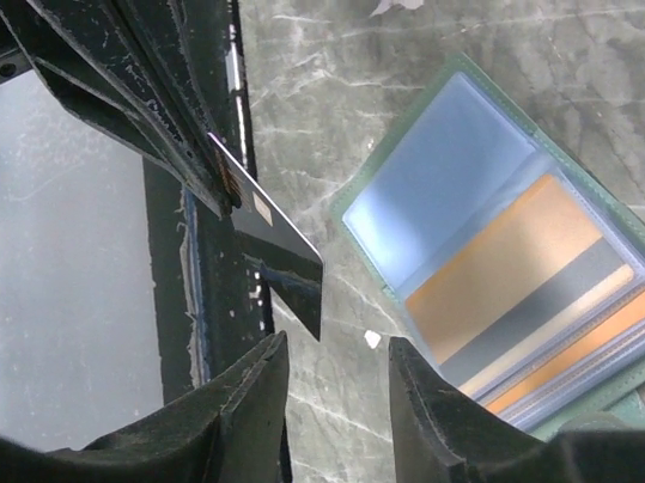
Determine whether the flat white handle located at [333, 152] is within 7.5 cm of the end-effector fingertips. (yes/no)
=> I don't see any flat white handle in this image.
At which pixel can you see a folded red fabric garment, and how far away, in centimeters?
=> This image doesn't seem to have a folded red fabric garment in it.
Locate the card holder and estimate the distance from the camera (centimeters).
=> [461, 203], 23 cm
